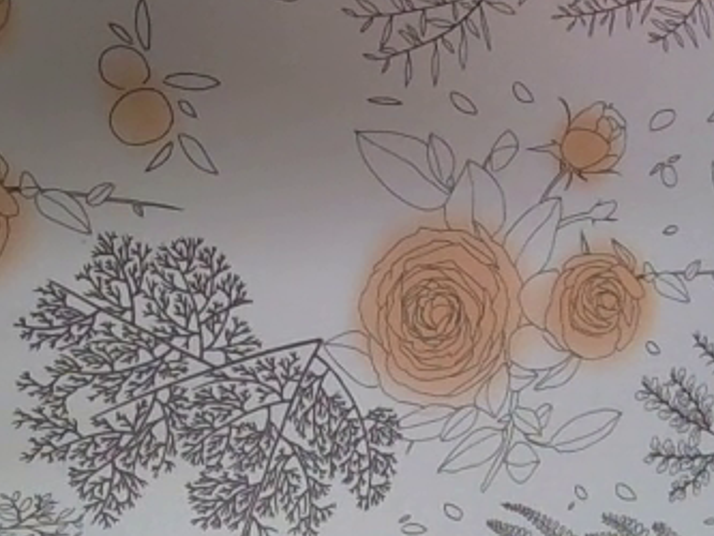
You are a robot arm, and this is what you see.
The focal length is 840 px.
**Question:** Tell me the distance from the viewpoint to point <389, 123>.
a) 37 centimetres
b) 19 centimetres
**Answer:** b) 19 centimetres

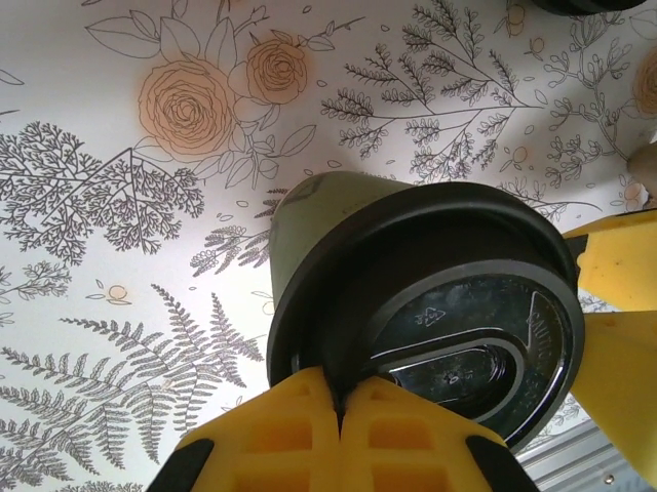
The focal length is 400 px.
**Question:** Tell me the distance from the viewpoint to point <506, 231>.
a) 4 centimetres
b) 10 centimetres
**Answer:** b) 10 centimetres

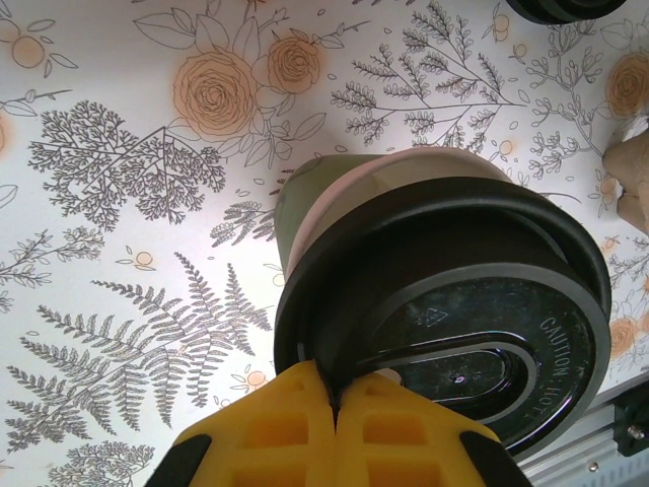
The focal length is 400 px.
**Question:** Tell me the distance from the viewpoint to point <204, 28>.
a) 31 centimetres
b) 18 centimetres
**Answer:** b) 18 centimetres

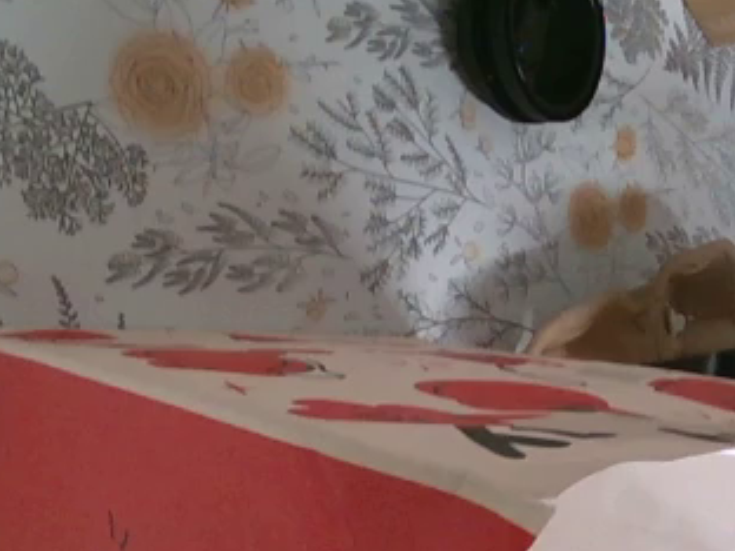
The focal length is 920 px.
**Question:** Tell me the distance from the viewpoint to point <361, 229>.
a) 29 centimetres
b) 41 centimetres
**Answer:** b) 41 centimetres

